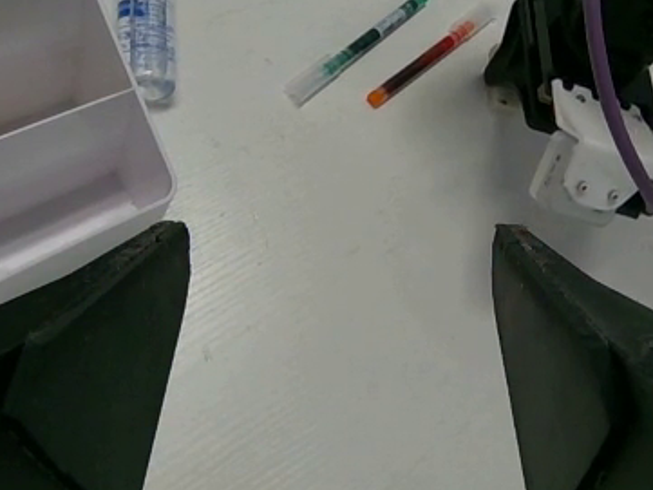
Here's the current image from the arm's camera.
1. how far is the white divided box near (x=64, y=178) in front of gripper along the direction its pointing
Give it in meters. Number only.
0.134
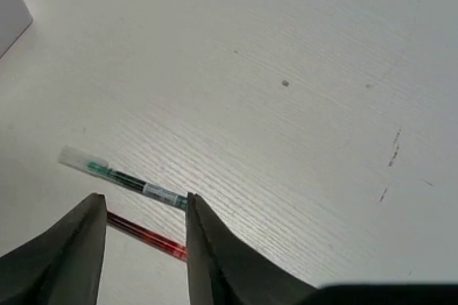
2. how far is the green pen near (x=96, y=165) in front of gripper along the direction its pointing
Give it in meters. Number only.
0.164
